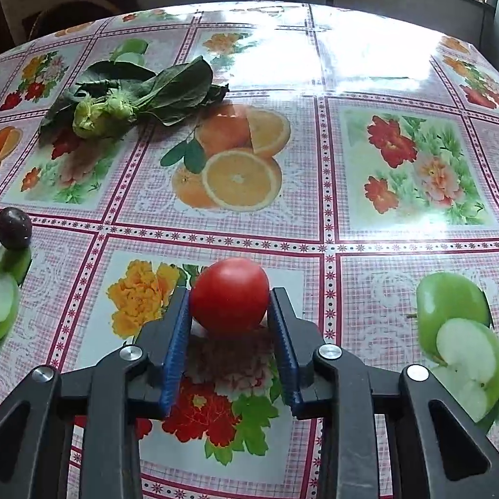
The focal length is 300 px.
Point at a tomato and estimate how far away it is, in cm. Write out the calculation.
Position in the image: (229, 296)
Opposite edges: (189, 296), (268, 296)
Size in pixels = 268 − 189 = 79 px
Real size ≈ 3.1 cm
Distance = focal length × real size / size in pixels = 300 × 3.1 / 79 = 11.8 cm
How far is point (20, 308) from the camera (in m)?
0.135
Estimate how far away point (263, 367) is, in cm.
11.3
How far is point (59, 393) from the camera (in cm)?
6.1
